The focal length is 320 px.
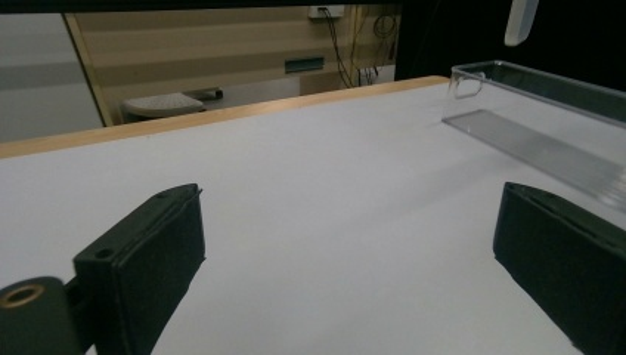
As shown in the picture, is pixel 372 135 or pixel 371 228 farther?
pixel 372 135

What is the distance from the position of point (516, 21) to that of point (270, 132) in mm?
276

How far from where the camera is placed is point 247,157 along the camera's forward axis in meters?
0.354

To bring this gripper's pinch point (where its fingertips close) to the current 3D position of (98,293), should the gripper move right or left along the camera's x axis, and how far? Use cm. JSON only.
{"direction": "left", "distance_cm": 4.9}

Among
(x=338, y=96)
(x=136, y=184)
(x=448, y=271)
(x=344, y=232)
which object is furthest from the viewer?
(x=338, y=96)

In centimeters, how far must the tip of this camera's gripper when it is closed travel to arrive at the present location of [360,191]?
19.6

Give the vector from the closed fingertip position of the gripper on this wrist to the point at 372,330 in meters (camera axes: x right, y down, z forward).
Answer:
(0.025, 0.083, 0.076)

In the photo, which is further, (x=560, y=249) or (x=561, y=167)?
(x=561, y=167)

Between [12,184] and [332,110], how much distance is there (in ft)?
1.224

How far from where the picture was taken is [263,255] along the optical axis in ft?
0.778

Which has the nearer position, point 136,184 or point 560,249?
point 560,249

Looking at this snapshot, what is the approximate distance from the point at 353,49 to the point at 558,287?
5.682 feet

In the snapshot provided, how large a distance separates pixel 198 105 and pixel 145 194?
1.690 metres

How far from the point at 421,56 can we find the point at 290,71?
0.612m

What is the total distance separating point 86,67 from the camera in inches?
46.51

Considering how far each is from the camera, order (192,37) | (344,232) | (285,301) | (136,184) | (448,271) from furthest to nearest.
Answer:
(192,37), (136,184), (344,232), (448,271), (285,301)

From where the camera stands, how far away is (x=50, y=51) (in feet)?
3.579

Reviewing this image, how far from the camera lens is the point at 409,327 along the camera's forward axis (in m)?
0.191

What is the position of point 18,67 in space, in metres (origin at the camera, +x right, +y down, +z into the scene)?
(-0.994, -0.371, 1.072)

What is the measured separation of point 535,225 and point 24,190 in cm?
38.8

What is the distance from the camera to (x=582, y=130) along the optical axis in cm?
30.3

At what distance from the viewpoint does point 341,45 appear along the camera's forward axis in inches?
63.44

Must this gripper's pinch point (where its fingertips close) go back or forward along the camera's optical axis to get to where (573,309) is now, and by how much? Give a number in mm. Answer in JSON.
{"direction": "back", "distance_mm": 41}

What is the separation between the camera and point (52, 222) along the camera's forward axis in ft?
0.851

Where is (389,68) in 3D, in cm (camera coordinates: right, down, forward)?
(43.4, -62.7, 184.6)

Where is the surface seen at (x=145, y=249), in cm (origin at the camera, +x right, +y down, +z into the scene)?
(-3.5, 1.5, 6.6)

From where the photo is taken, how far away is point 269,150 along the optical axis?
370mm
